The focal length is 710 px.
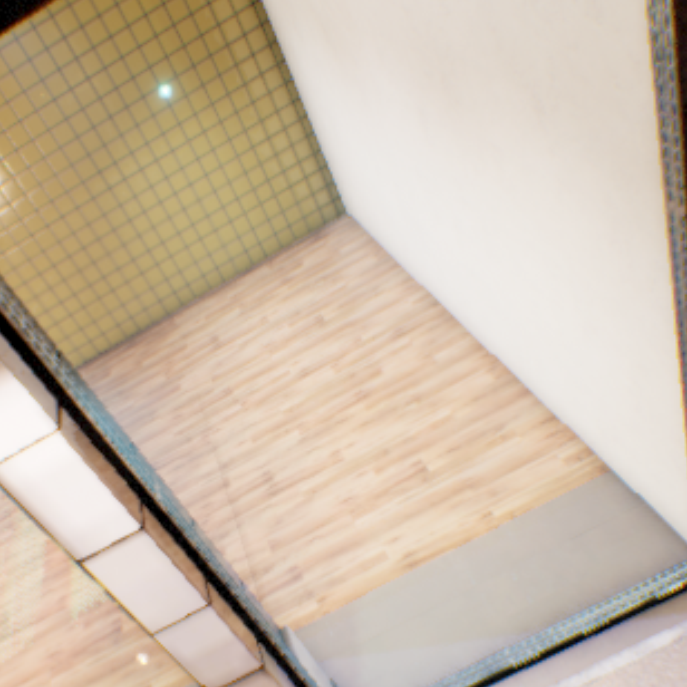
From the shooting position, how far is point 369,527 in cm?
574

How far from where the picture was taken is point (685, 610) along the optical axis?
4.32 metres

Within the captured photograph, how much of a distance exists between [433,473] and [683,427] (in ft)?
7.85

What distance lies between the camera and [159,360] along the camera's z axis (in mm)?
9425

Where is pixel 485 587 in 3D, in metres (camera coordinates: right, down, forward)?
(0.99, 1.72, 4.90)

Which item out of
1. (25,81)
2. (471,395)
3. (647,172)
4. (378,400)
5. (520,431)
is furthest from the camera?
(25,81)

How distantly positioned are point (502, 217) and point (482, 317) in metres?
1.65

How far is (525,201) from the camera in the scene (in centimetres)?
462

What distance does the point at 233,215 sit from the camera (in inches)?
394

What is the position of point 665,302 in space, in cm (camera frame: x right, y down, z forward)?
(149, -15, 363)

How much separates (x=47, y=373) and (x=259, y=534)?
3.96 meters

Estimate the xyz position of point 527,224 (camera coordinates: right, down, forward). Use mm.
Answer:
(1096, -676, 4745)

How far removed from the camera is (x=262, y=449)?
709 cm

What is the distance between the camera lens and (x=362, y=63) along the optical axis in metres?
6.44

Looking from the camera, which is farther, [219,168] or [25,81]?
[219,168]

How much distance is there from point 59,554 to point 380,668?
398 centimetres

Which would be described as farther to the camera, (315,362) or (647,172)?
(315,362)

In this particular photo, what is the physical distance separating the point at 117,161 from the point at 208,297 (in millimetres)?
2132

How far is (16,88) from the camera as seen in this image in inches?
337

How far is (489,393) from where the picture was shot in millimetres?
6518

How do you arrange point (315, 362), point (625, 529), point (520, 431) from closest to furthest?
1. point (625, 529)
2. point (520, 431)
3. point (315, 362)

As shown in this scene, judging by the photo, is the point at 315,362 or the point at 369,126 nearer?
the point at 369,126

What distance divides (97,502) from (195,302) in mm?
7934
